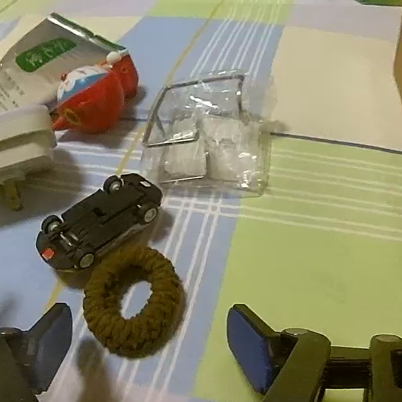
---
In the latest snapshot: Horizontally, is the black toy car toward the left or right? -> Left.
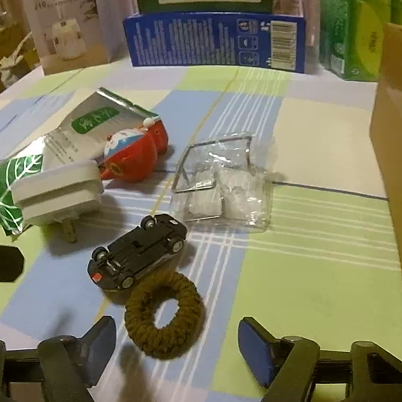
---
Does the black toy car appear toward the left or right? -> Left.
